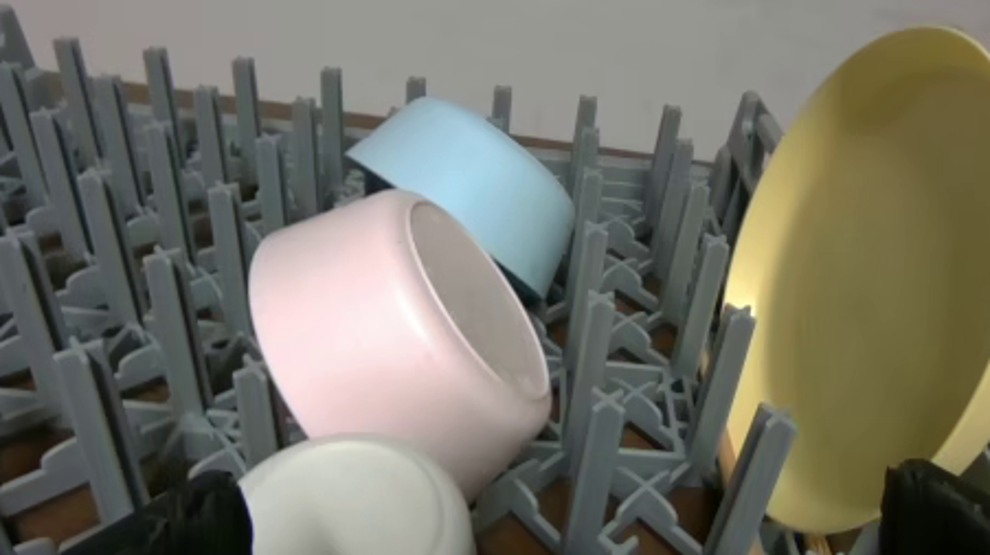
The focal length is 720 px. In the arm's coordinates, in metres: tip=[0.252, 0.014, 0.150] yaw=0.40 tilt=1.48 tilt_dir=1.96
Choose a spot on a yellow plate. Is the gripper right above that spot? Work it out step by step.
Yellow plate: pixel (896, 251)
Where the gripper would land: below the image
Error right in the image ~ 0.135 m
Error up in the image ~ 0.165 m
Image right, in the arm's axes = (cos(yaw), sin(yaw)) = (cos(0.40), sin(0.40)) = (0.921, 0.389)
Image up, in the arm's axes = (-sin(yaw), cos(yaw)) = (-0.389, 0.921)
Move = error right * image right + error up * image up = 0.135 * (0.921, 0.389) + 0.165 * (-0.389, 0.921) = (0.060, 0.204) m
Target = tip + move = (0.252, 0.014) + (0.060, 0.204) = (0.312, 0.218) m
Length of the move = sqrt(0.060**2 + 0.204**2) = 0.213 m
Lined up (within 0.02 m)? 0.213 >= 0.02, so no
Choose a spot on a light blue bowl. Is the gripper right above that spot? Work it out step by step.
Light blue bowl: pixel (437, 152)
Where the gripper would land: below the image
Error right in the image ~ -0.045 m
Error up in the image ~ 0.221 m
Image right, in the arm's axes = (cos(yaw), sin(yaw)) = (cos(0.40), sin(0.40)) = (0.921, 0.389)
Image up, in the arm's axes = (-sin(yaw), cos(yaw)) = (-0.389, 0.921)
Move = error right * image right + error up * image up = -0.045 * (0.921, 0.389) + 0.221 * (-0.389, 0.921) = (-0.127, 0.186) m
Target = tip + move = (0.252, 0.014) + (-0.127, 0.186) = (0.125, 0.200) m
Length of the move = sqrt((-0.127)**2 + 0.186**2) = 0.225 m
Lined up (within 0.02 m)? 0.225 >= 0.02, so no
